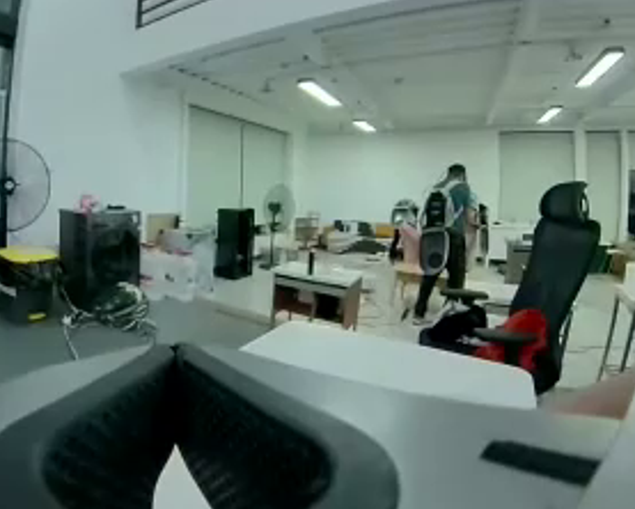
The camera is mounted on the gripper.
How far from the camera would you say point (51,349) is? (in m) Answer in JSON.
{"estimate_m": 1.92}
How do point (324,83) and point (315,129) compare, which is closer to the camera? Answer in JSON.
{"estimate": "point (324,83)"}
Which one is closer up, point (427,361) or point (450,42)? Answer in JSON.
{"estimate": "point (427,361)"}
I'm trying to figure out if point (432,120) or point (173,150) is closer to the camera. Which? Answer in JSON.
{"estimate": "point (173,150)"}
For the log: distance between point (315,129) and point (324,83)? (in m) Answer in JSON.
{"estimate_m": 3.46}
